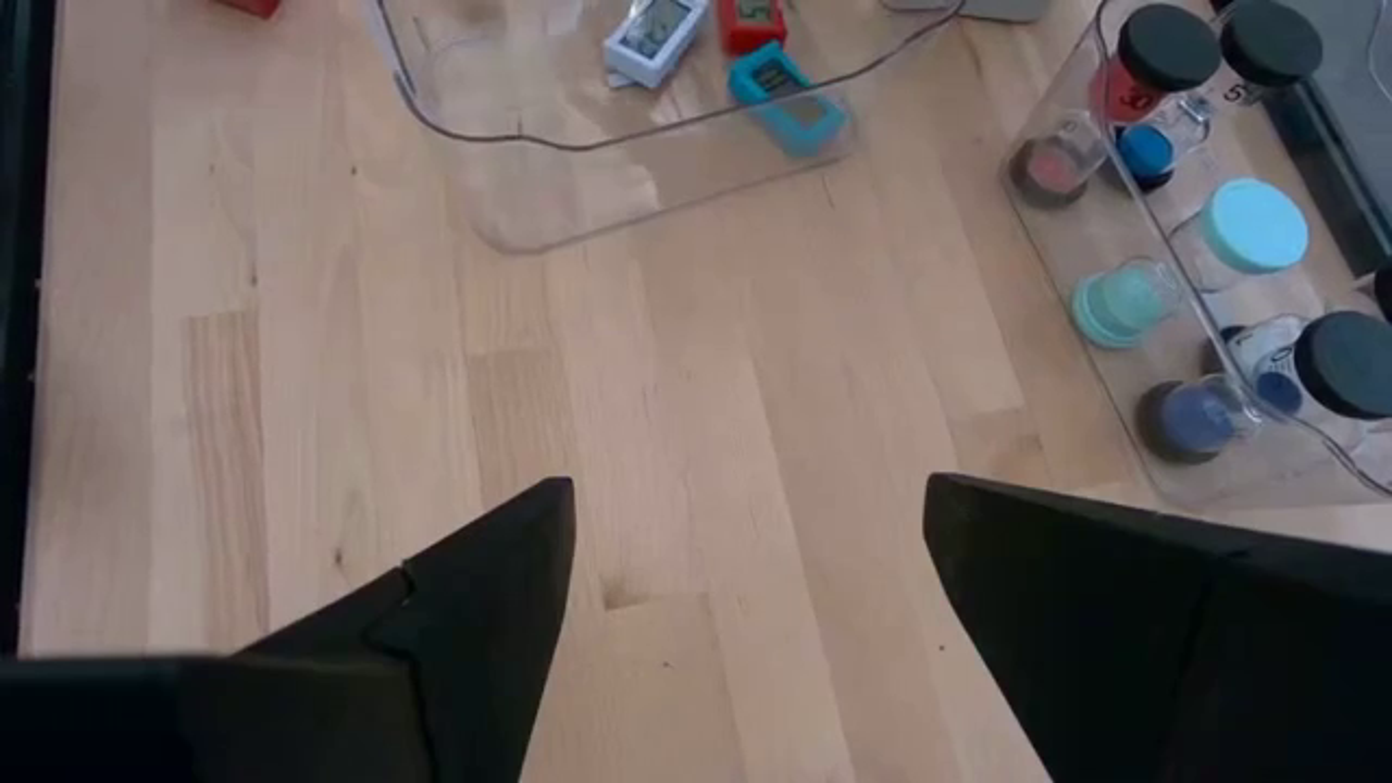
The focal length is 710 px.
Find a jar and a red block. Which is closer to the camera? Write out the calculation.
Jar: at (1245, 238), depth ≈ 30.0 cm
Red block: at (742, 40), depth ≈ 41.1 cm
Comparison: 30.0 < 41.1
Answer: jar
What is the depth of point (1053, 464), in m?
0.366
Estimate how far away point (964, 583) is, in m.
0.096
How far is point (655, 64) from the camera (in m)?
0.391
